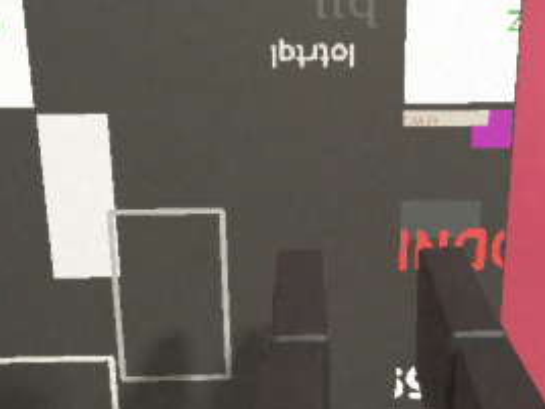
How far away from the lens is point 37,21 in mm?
175

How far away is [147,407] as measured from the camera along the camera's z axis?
0.220 metres

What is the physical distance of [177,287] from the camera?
20.4 cm

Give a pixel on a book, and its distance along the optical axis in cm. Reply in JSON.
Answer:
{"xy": [220, 110], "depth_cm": 18.3}

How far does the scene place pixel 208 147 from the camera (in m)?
0.187

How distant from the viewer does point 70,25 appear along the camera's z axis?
175 millimetres
